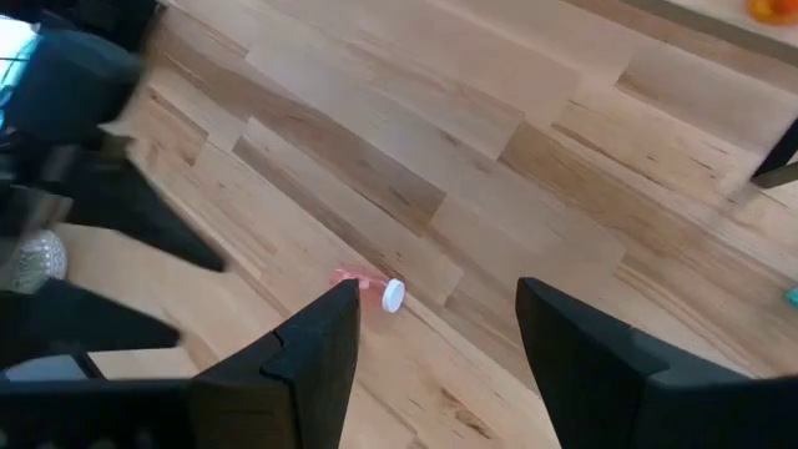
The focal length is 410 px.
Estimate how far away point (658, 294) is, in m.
0.280
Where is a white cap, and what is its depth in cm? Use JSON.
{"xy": [394, 288], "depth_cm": 33.7}
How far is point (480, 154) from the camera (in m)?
0.334
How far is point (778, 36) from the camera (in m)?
0.268
